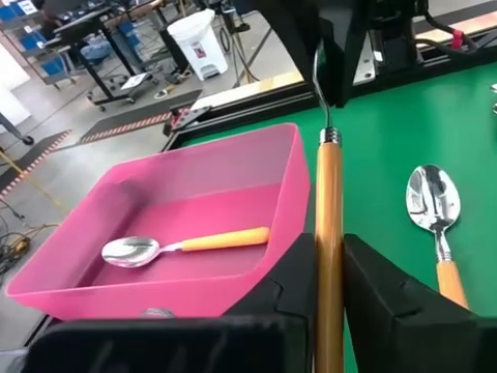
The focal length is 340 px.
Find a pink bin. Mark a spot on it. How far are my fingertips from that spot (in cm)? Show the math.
Where the fingertips would meet: at (328, 248), depth ≈ 11.0 cm
Pink bin: at (222, 185), depth ≈ 40.1 cm
Forward = object depth − fingertip depth = 40.1 − 11.0 = 29.1 cm
Right of the fingertips ≈ -9.9 cm
Down from the fingertips ≈ -2.3 cm
Distance = √(forward² + right² + down²) = √(29.1² + (-9.9)² + (-2.3)²) = 30.8 cm
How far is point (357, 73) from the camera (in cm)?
47.7
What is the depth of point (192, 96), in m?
3.339
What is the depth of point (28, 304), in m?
0.289
